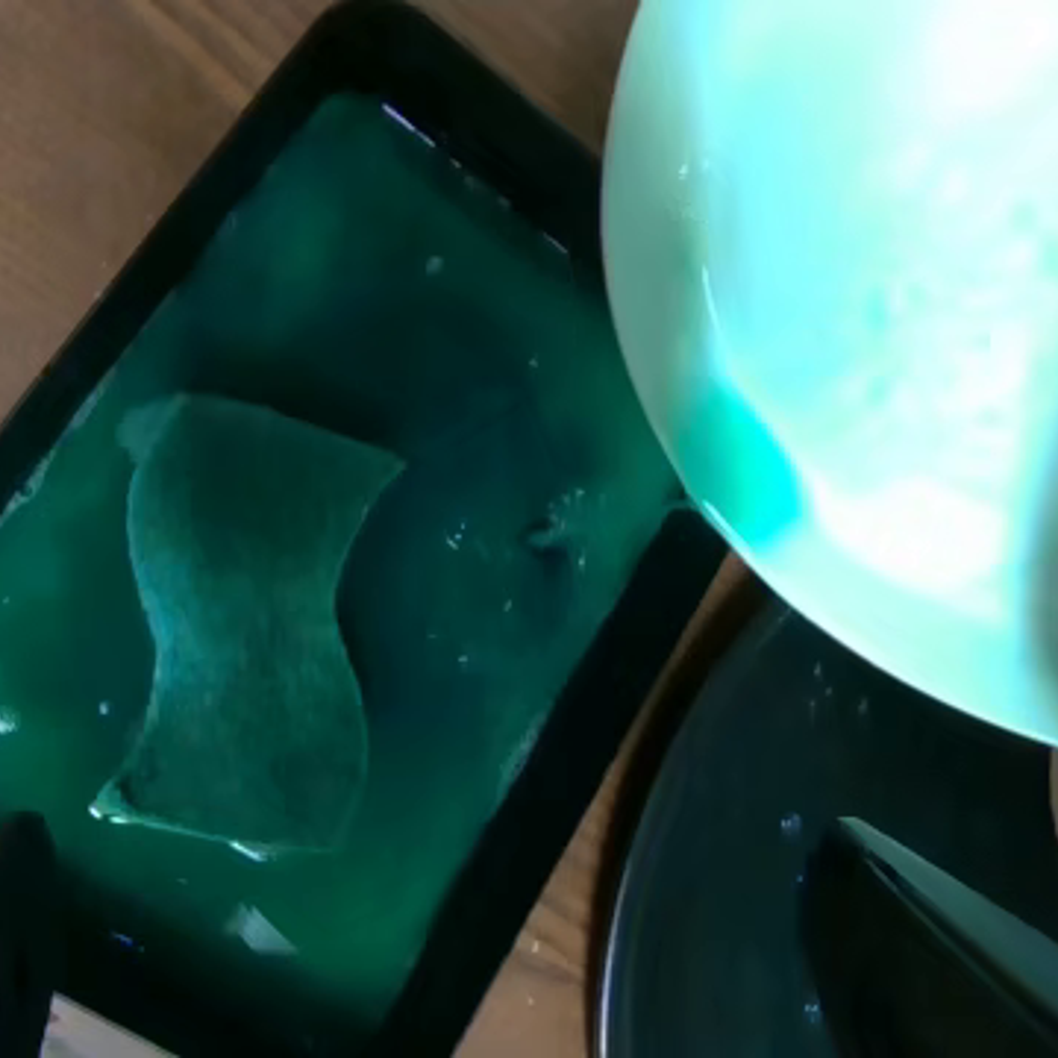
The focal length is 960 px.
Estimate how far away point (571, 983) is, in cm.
30.7
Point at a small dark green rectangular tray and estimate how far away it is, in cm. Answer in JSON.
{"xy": [377, 54], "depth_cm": 28.6}
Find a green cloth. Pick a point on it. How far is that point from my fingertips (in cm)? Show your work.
Where the fingertips would meet: pixel (420, 868), depth ≈ 9.5 cm
Green cloth: pixel (254, 495), depth ≈ 27.5 cm
Forward = object depth - fingertip depth = 27.5 - 9.5 = 18.0 cm
Right of the fingertips ≈ -5.0 cm
Down from the fingertips ≈ -4.4 cm
Total distance = √(forward² + right² + down²) = √(18.0² + (-5.0)² + (-4.4)²) = 19.2 cm
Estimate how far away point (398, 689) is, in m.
0.294
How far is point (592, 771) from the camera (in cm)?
28.9
